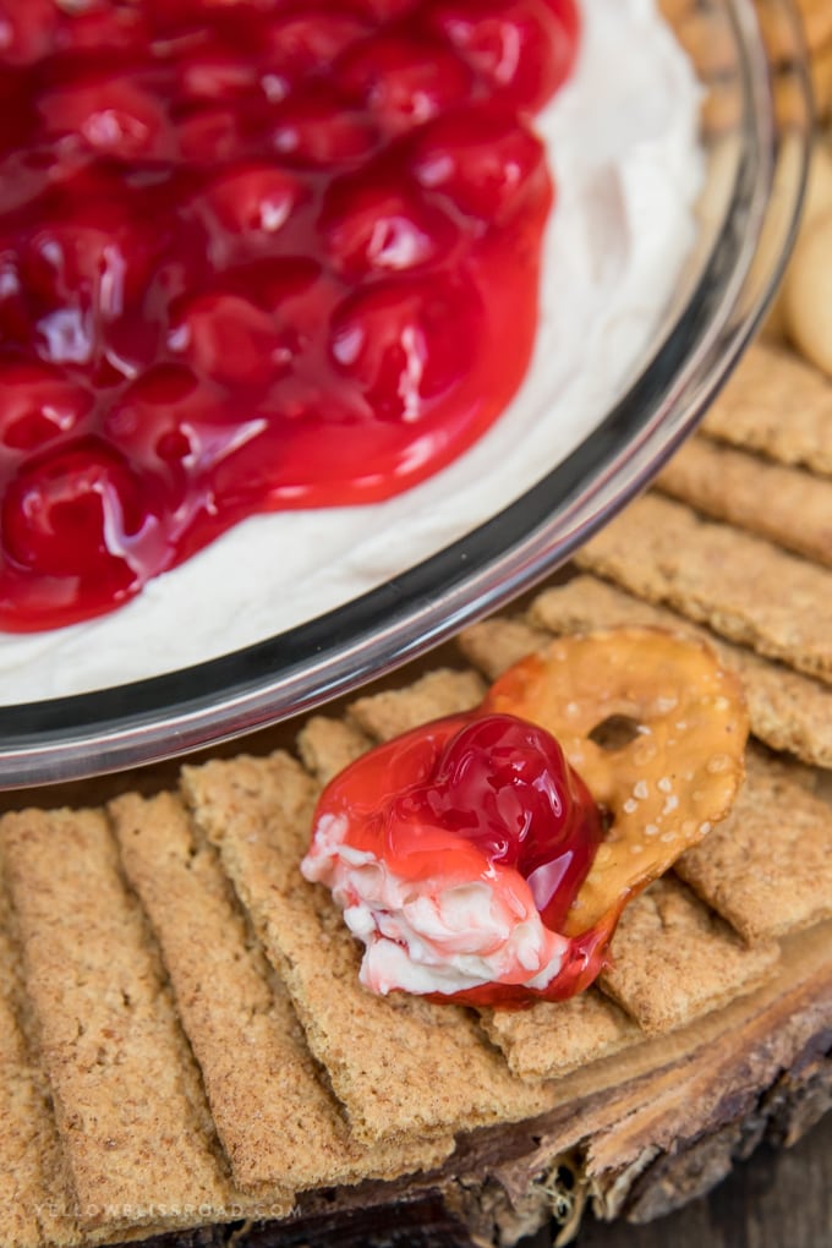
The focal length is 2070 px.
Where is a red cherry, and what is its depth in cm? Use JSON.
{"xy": [515, 805], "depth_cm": 25.5}
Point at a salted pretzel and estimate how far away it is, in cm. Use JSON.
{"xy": [530, 815], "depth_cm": 25.5}
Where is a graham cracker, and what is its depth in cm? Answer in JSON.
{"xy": [590, 1013], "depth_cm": 26.5}
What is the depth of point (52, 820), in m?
0.29
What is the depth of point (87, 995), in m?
0.27
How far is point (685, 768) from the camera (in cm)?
27.4
